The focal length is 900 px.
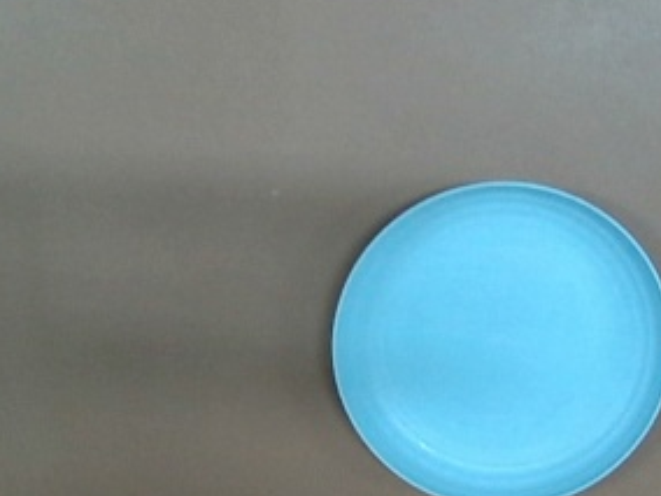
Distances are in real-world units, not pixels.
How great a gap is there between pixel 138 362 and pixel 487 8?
298 mm

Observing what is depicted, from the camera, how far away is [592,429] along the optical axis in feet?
1.73

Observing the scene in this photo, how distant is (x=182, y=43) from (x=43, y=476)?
0.29 meters

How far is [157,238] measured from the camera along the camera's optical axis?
564 millimetres

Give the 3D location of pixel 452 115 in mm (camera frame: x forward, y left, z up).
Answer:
(523, -71, 76)

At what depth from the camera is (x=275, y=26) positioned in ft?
1.75

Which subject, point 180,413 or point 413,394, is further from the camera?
point 180,413

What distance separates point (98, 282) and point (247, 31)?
0.18 metres

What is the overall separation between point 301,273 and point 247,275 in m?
0.03

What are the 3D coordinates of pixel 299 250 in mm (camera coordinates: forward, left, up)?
(551, 17, -2)

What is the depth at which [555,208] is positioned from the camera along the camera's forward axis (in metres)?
0.51

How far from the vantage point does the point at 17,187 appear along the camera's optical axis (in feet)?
1.88

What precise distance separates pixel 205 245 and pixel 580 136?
231 millimetres

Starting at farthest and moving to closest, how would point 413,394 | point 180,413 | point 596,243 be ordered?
1. point 180,413
2. point 413,394
3. point 596,243

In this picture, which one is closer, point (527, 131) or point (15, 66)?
point (527, 131)

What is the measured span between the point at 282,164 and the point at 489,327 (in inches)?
6.09

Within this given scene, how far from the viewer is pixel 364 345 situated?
53.9cm

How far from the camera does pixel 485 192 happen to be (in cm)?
51.6

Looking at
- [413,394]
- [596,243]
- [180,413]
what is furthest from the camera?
[180,413]

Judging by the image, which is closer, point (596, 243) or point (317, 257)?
point (596, 243)

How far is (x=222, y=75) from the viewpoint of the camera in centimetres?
54.2

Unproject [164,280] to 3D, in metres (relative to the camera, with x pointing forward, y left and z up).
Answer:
(0.567, 0.098, -0.021)

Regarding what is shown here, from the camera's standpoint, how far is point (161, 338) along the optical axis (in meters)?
0.57
